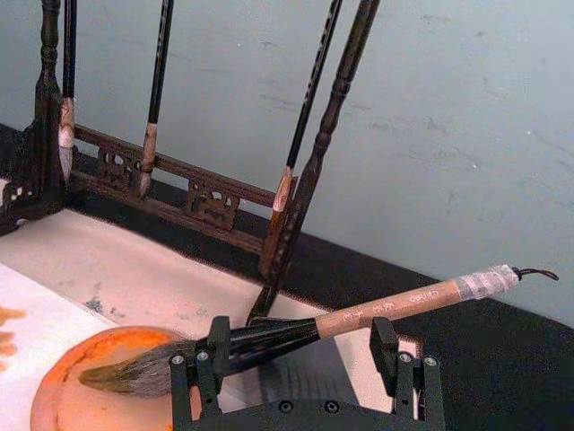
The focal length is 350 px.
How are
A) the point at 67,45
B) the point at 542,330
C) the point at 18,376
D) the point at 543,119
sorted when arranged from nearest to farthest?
the point at 18,376 < the point at 67,45 < the point at 543,119 < the point at 542,330

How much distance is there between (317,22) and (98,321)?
372 millimetres

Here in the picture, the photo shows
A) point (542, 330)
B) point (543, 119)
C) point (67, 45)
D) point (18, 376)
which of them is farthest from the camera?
point (542, 330)

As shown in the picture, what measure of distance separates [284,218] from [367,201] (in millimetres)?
200

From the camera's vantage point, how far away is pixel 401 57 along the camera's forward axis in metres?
0.390

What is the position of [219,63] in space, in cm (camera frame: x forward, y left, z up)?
(44.2, 8.3, 19.2)

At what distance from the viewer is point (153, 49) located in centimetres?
45.8

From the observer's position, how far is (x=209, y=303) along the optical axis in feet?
1.027

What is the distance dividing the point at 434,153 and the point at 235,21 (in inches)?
11.21

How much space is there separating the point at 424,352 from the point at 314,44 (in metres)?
0.350

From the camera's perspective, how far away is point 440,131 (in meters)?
0.407

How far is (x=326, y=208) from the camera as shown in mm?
475

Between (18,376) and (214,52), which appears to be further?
(214,52)

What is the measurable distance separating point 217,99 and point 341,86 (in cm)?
25.1

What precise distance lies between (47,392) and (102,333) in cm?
4.6

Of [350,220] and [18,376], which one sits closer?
[18,376]

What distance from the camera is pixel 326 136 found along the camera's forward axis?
0.878ft

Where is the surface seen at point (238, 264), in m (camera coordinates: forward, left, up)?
(0.376, 0.050, -0.052)

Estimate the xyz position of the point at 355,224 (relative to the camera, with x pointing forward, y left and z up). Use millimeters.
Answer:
(472, -94, -11)

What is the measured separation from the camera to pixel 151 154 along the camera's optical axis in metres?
0.297

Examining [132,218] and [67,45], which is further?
[132,218]

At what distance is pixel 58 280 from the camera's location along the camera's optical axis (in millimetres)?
291

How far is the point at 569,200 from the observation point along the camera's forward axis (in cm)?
39.8
